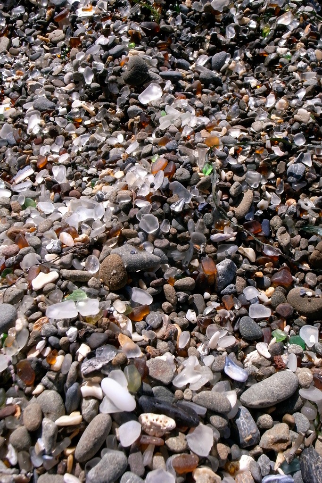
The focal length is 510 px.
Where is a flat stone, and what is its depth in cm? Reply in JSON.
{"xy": [270, 390], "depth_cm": 29.7}
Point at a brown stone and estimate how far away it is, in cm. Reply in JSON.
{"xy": [113, 272], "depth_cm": 31.2}
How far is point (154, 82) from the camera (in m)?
0.416
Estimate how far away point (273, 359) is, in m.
0.315
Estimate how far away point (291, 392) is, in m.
0.297
